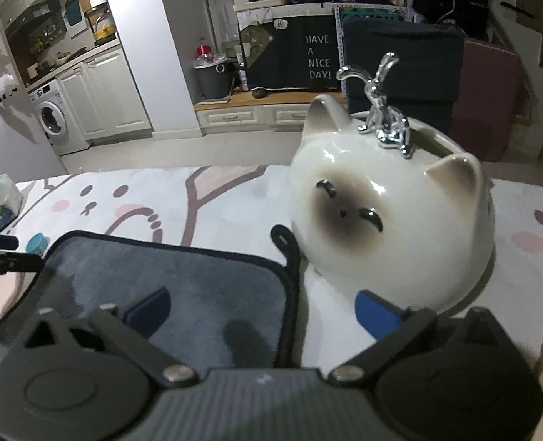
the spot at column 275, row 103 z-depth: 174cm
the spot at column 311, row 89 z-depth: 171cm
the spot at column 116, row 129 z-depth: 217cm
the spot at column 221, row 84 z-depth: 181cm
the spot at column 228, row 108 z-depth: 184cm
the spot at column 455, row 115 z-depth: 126cm
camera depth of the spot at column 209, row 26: 178cm
